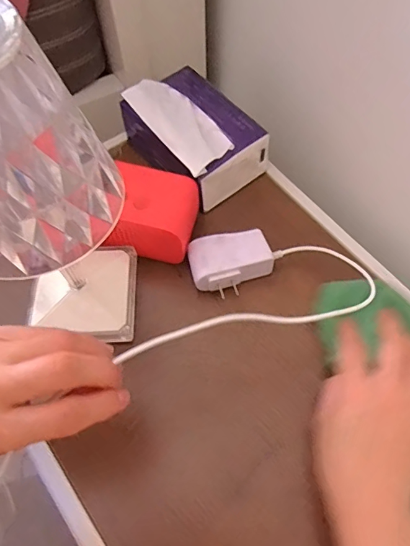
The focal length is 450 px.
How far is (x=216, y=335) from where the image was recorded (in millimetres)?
396

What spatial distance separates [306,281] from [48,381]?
250 mm

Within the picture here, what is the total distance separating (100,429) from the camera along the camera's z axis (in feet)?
1.296

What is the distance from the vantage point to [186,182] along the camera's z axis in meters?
0.410

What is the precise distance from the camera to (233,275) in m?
0.399

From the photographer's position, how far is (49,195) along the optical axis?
23.4 cm

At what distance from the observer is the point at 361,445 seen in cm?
29.7

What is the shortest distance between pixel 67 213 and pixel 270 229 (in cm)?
28.4

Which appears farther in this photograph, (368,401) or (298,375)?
(298,375)

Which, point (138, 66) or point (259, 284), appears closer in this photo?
point (259, 284)

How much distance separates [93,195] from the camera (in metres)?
0.252

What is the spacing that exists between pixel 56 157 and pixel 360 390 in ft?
0.818

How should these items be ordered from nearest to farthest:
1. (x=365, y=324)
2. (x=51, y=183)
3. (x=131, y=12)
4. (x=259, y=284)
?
1. (x=51, y=183)
2. (x=365, y=324)
3. (x=259, y=284)
4. (x=131, y=12)

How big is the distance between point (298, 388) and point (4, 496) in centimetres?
43.0

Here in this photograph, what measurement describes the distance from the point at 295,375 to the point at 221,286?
0.331ft

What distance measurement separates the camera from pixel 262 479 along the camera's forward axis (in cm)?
34.9

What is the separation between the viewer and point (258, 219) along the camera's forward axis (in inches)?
19.05

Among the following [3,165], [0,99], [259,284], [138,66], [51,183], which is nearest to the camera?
[0,99]

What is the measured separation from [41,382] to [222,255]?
20.2cm

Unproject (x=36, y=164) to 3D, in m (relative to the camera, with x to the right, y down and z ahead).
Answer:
(-0.080, -0.052, 0.219)

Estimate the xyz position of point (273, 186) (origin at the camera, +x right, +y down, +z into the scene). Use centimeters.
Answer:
(7.5, -9.4, 48.1)

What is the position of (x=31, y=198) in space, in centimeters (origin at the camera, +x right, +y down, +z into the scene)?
(-8.6, -3.7, 22.9)

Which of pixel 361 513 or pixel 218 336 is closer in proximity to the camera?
pixel 361 513
